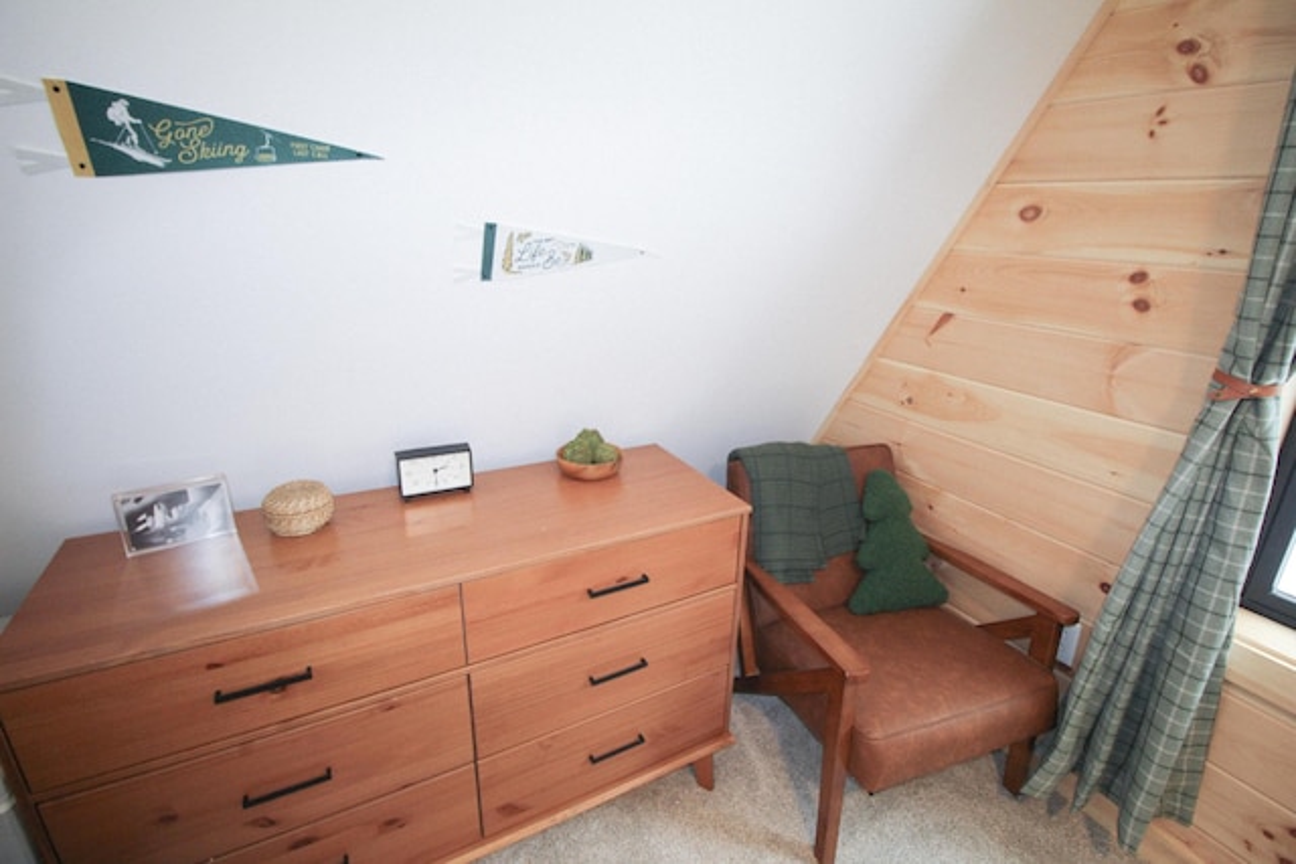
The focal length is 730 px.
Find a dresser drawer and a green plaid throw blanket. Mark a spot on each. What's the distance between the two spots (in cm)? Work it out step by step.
Dresser drawer: pixel (596, 587), depth ≈ 155.6 cm
Green plaid throw blanket: pixel (800, 506), depth ≈ 204.9 cm
Gap across the image ≈ 55.3 cm
Depth gap = 204.9 - 155.6 = 49.3 cm
Total distance = sqrt(gap across the image^2 + depth gap^2) = sqrt(55.3^2 + 49.3^2) = 74.1 cm
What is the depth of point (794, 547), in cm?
201.5
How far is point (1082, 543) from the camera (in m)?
1.839
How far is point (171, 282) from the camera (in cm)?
129.0
